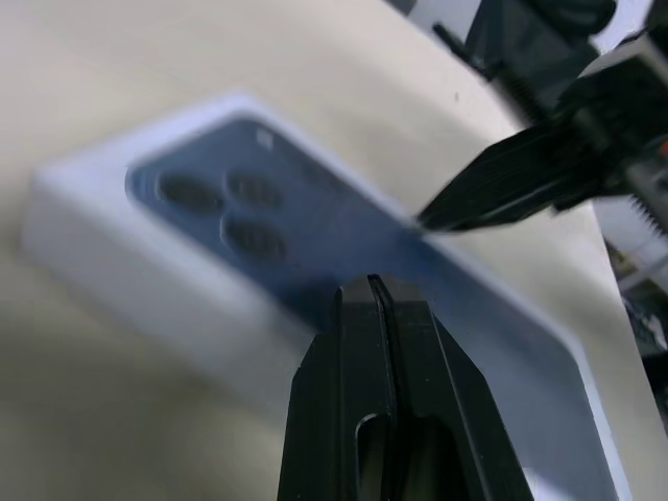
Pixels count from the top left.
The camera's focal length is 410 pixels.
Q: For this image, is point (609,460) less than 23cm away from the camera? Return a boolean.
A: True
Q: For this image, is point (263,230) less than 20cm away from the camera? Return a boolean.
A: True
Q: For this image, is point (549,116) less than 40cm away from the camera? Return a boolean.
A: True
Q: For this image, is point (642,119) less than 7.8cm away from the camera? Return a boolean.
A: False
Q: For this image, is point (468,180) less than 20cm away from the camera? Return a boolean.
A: True
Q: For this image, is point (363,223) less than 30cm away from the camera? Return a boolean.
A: True
